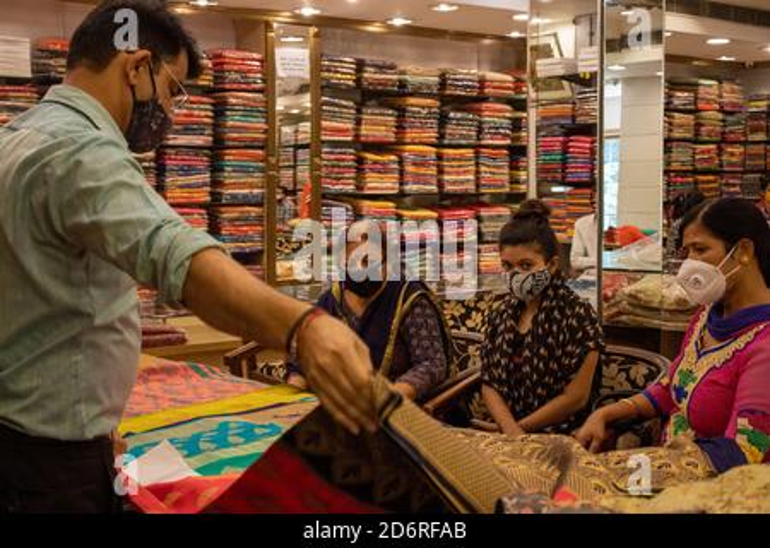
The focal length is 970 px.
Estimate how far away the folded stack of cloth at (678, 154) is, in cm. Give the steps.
Endpoints: (679, 141), (679, 171)
Real size ≈ 28.2 cm
Apparent size = 171 - 141 = 30 px
Distance = focal length × real size / apparent size = 970 × 28.2 / 30 = 911.8 cm
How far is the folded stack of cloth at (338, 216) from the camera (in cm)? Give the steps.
Endpoints: (322, 213), (356, 213)
Real size ≈ 25.0 cm
Apparent size = 356 - 322 = 34 px
Distance = focal length × real size / apparent size = 970 × 25.0 / 34 = 713.2 cm
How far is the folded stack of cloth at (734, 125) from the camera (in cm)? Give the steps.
Endpoints: (734, 113), (734, 142)
Real size ≈ 29.9 cm
Apparent size = 142 - 113 = 29 px
Distance = focal length × real size / apparent size = 970 × 29.9 / 29 = 1000.1 cm
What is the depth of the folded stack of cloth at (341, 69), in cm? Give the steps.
Endpoints: (320, 71), (357, 71)
Real size ≈ 26.8 cm
Apparent size = 357 - 320 = 37 px
Distance = focal length × real size / apparent size = 970 × 26.8 / 37 = 702.6 cm
